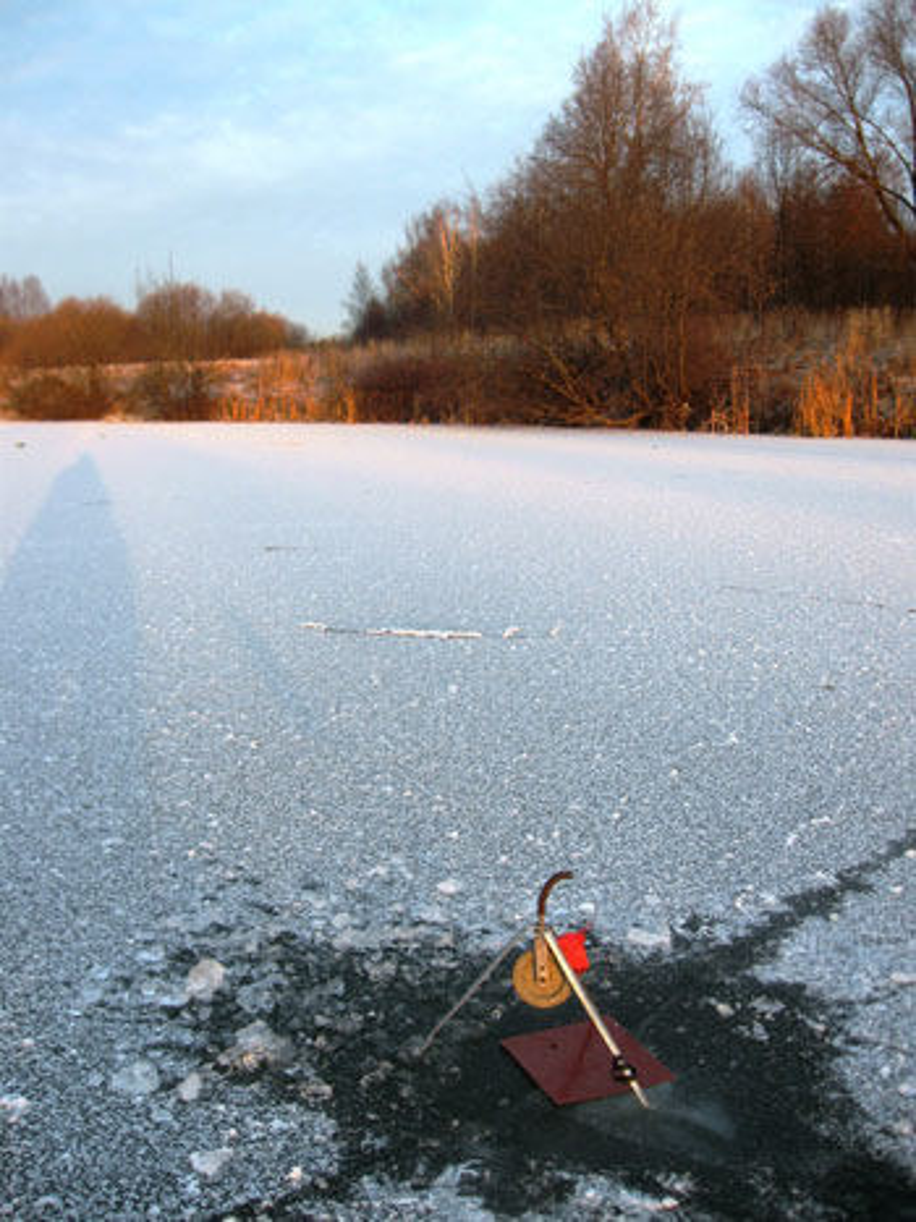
the red plastic base depth ... 2.01 m
depth reading for the metal rod of tip-up @ 590,1011 ... 1.83 m
the broken ice chunk @ 257,1047 distance from viewpoint ... 2.08 m
